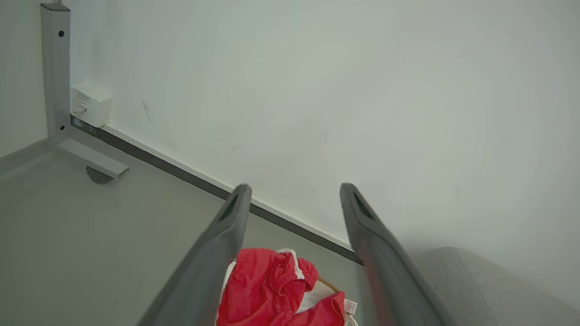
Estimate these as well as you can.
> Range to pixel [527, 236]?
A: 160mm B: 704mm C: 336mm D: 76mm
B
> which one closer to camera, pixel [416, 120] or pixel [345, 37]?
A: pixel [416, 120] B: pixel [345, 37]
B
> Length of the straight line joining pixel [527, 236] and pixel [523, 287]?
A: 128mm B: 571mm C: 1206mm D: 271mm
D
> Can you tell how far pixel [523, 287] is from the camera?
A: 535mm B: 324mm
A
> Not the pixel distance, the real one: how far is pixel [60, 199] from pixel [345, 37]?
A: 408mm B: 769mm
B
